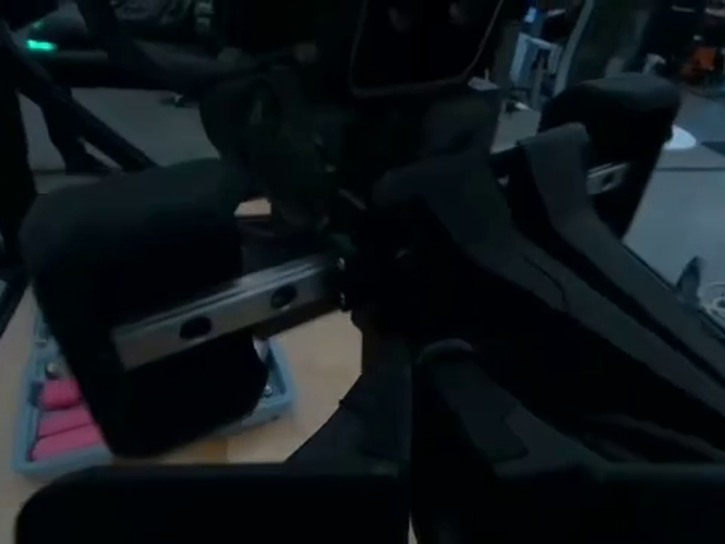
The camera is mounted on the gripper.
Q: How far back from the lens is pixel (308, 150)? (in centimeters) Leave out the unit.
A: 14.4
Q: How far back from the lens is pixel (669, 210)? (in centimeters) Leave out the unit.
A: 287.5
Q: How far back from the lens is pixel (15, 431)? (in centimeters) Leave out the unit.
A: 35.7
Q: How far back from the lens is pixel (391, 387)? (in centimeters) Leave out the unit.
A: 7.8
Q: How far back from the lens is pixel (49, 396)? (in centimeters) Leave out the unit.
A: 38.6
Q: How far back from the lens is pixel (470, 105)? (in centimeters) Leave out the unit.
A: 13.2
